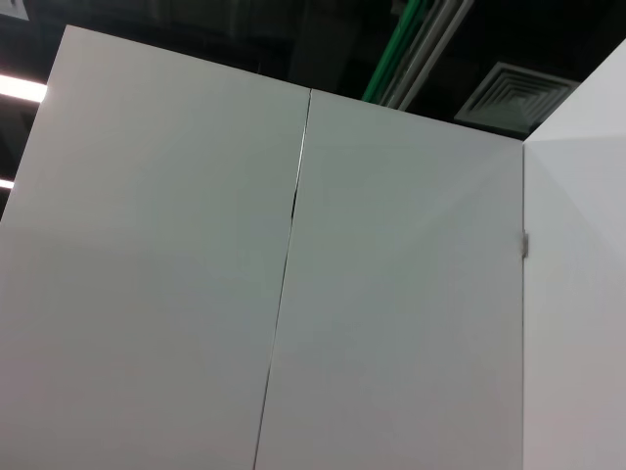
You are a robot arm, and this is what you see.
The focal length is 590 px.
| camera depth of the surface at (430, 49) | 8.5 feet |
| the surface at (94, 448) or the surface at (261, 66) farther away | the surface at (261, 66) |
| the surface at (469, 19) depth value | 8.7 feet |
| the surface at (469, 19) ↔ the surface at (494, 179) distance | 6.2 feet |
